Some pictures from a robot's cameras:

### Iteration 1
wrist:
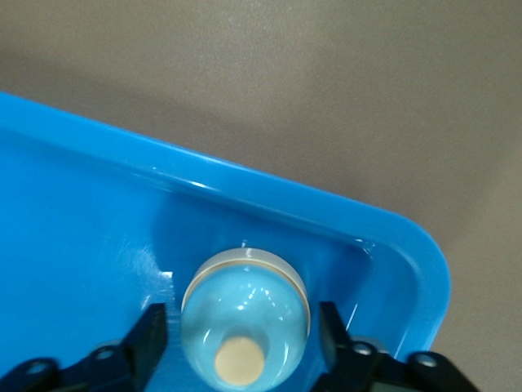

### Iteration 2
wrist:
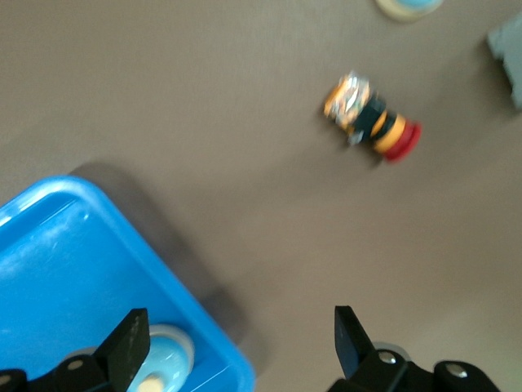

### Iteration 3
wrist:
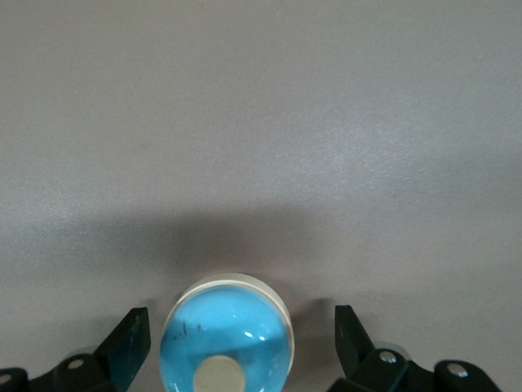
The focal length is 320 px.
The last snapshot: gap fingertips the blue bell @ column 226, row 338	3.8 centimeters
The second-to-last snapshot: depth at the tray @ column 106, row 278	28.0 centimeters
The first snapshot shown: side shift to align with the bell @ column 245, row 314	0.4 centimeters right
